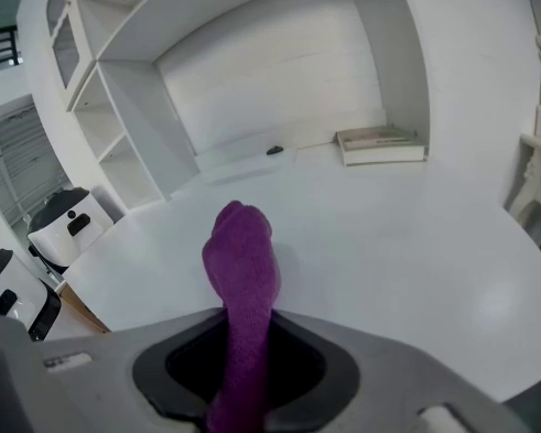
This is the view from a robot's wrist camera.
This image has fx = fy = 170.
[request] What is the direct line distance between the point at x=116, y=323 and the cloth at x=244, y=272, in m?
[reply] 0.195 metres or so.
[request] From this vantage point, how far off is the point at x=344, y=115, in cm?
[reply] Roughly 45.0 centimetres from the viewpoint.
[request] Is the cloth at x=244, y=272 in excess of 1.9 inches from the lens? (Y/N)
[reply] Y
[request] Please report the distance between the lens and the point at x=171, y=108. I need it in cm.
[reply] 50.1 centimetres or so.
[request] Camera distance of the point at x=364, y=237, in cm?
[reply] Close to 15.6 centimetres.
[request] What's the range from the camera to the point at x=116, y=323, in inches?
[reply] I'd say 5.0 inches.
